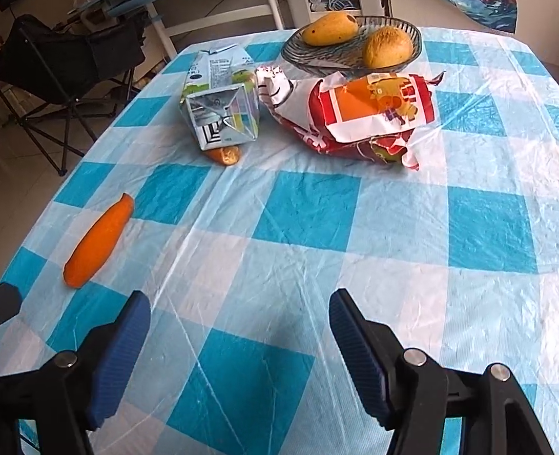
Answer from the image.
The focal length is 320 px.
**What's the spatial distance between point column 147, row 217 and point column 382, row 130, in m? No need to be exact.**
roughly 0.17 m

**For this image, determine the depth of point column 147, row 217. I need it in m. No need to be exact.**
Depth: 0.21 m.

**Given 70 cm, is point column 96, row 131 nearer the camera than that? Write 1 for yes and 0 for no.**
0

